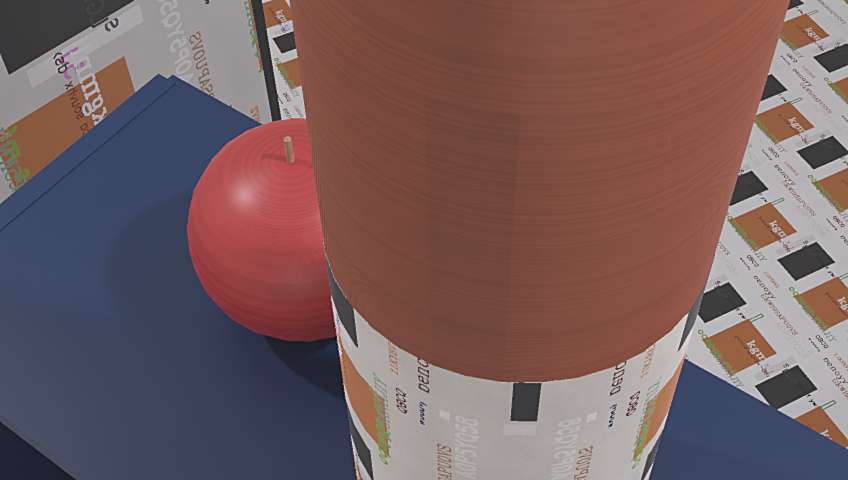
Of the spot at (658, 453) and the spot at (566, 409), which is a longer way from the camera? Reply in plain English.
Answer:
The spot at (658, 453) is more distant.
Estimate the camera's range to the spot at (536, 274). Reply in plain English.
Answer:
Somewhere near 20.6 cm.
depth check: the spot at (698, 122) vs the spot at (724, 295), which is farther
Reply in plain English.
Answer:
The spot at (724, 295).
Checking: how far is the spot at (291, 112) from my camera right now? Reply in plain English.
Answer:
Depth: 221.5 cm.
